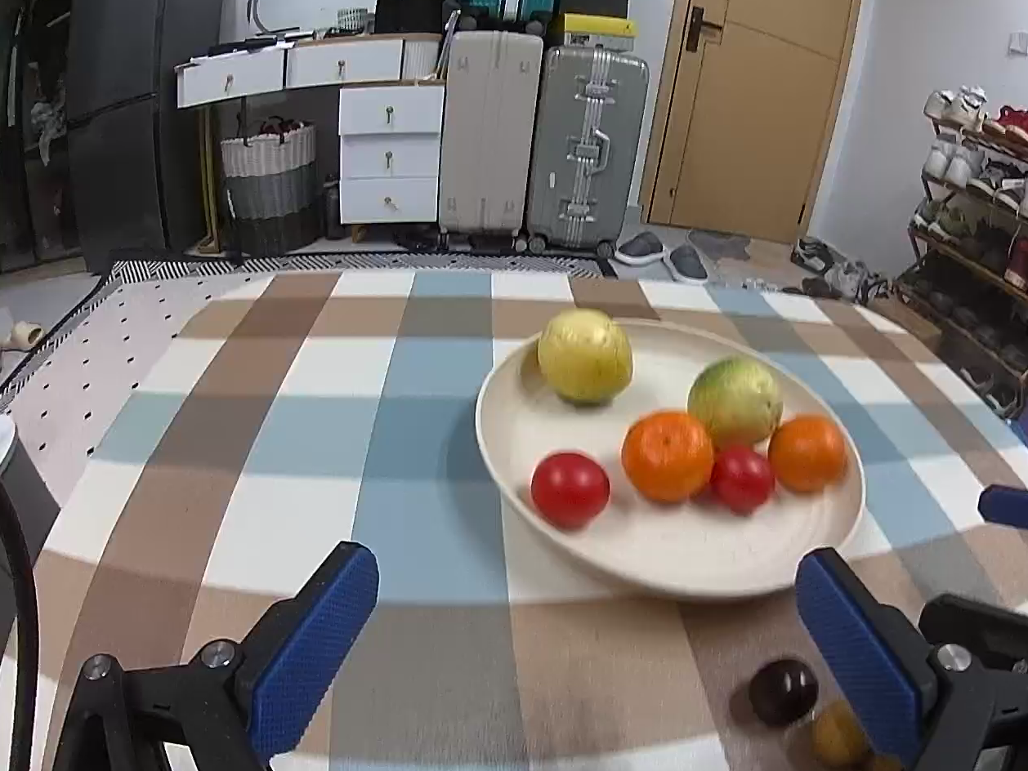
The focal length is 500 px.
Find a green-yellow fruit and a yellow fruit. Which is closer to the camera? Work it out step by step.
Green-yellow fruit: pixel (583, 352), depth ≈ 25.4 cm
Yellow fruit: pixel (838, 735), depth ≈ 12.6 cm
Compare the depths: 12.6 < 25.4
Closer to the camera: yellow fruit
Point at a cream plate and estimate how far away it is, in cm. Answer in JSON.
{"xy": [697, 551], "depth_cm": 20.8}
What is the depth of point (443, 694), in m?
0.145
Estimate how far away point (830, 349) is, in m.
0.404
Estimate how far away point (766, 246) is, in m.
2.237
